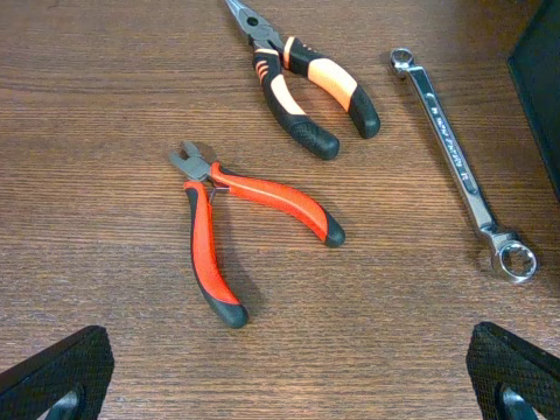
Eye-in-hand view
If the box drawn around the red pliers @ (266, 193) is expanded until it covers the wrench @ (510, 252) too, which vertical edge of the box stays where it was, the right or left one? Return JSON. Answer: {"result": "left"}
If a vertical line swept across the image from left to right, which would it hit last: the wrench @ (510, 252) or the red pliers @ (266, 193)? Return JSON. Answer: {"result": "the wrench"}
